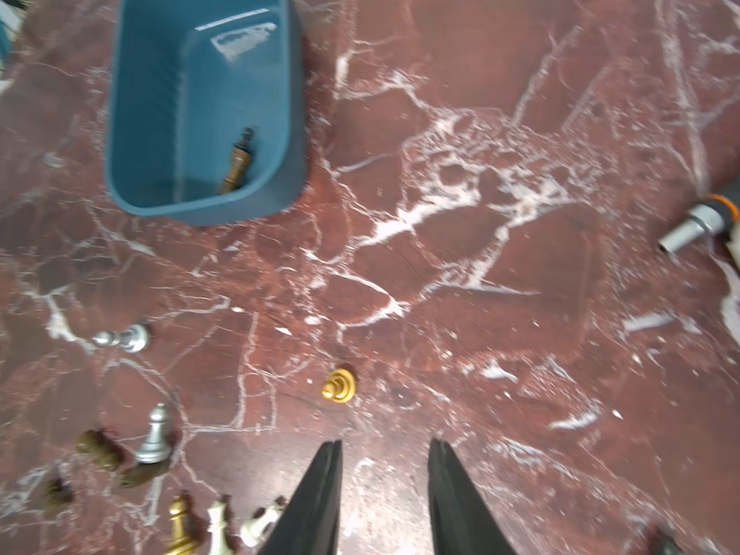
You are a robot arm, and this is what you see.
If the image were mirrored left to right before planning, on which side, right or left, would the teal storage box located at [207, 78] appear?

Right

With x counting up from the image's left edge, would assigning the silver pawn located at [134, 338]'s x to the gold pawn located at [341, 376] by mistake give an x that is too small or too large?

Too small

A robot computes the horizontal offset from the silver pawn located at [134, 338] to the gold pawn located at [341, 376] in image pixels, with x increasing rightward. Is that offset positive or negative?

Positive

